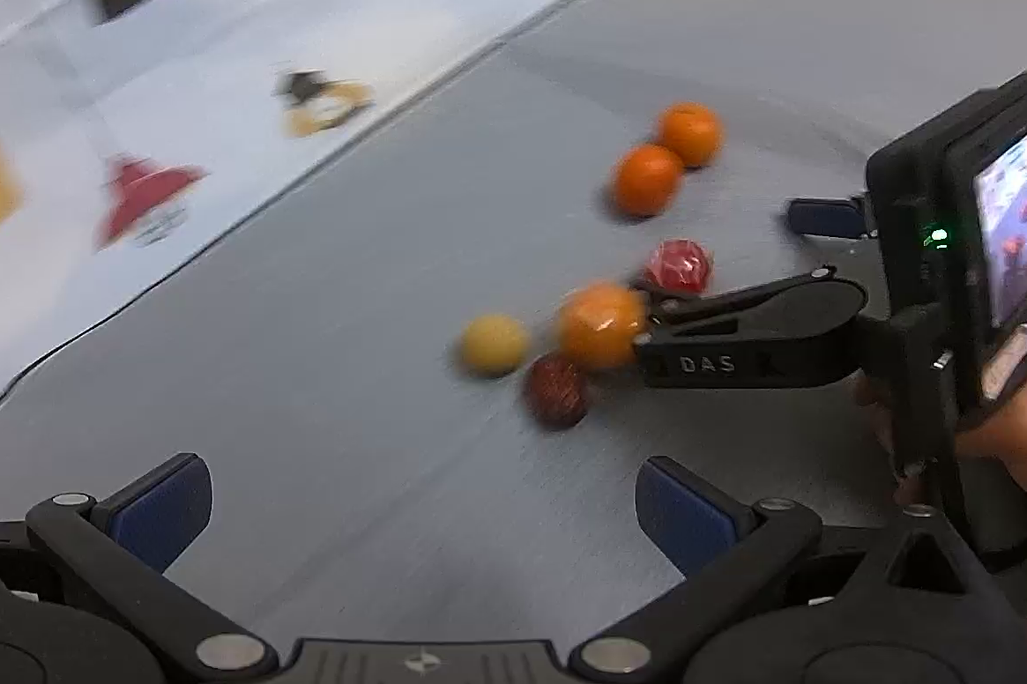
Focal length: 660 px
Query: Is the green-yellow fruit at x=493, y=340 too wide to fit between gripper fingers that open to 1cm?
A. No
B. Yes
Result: B
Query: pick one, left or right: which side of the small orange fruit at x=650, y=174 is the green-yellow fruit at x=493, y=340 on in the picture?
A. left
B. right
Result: A
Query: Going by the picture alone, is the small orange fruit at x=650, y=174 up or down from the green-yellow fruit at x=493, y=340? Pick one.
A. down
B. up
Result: B
